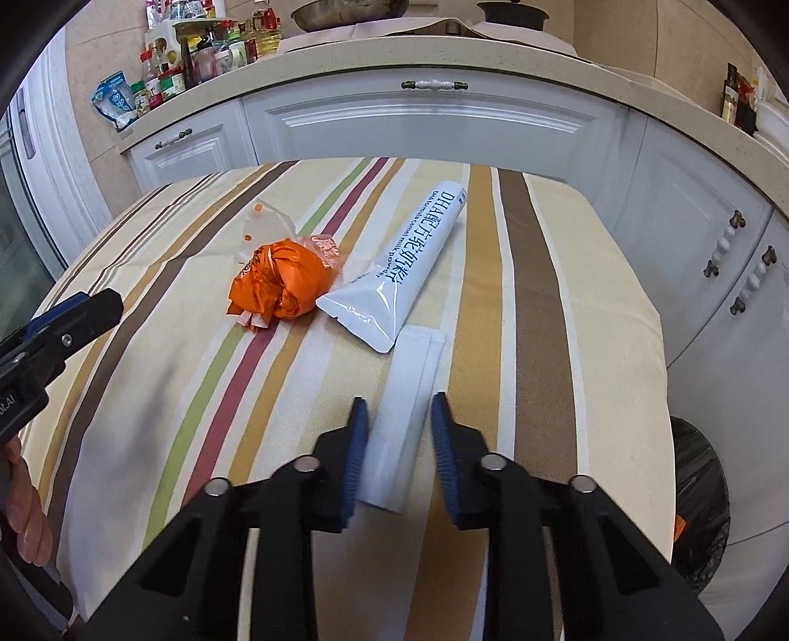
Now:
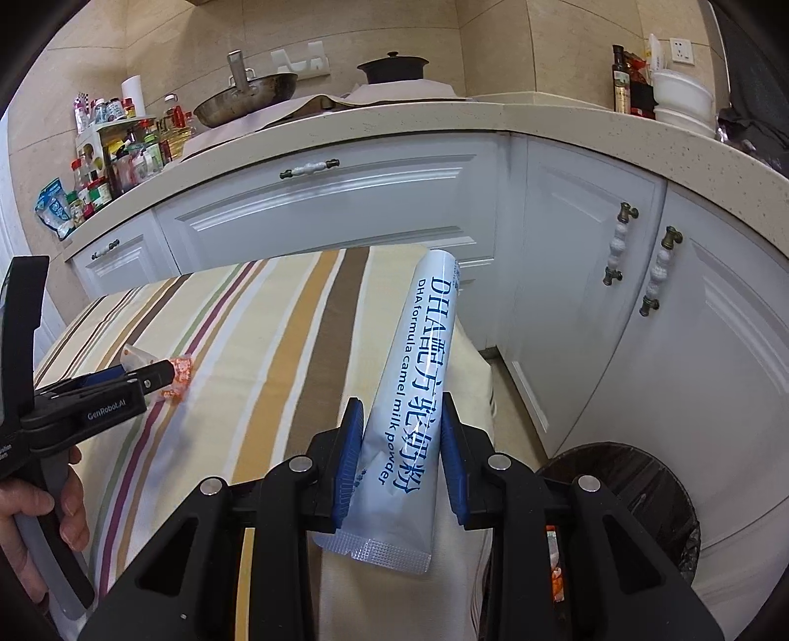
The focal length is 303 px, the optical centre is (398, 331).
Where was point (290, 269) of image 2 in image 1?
[439, 172]
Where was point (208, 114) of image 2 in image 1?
[309, 17]
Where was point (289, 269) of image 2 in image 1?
[438, 172]
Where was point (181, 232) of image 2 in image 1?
[269, 127]
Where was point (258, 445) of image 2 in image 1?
[479, 352]
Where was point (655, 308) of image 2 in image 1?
[741, 311]
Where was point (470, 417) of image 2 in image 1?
[662, 355]
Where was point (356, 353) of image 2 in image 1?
[560, 270]
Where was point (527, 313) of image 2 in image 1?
hidden
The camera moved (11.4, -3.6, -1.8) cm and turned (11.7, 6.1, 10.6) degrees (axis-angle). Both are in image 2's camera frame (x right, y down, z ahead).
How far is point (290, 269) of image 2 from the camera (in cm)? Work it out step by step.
Match in image 1: (439, 172)
Lens distortion: too large to triangulate
Depth by eye: about 33.6 cm
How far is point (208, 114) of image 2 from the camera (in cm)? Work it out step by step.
Match in image 1: (309, 17)
Lens distortion: too large to triangulate
Depth by eye: about 53.4 cm
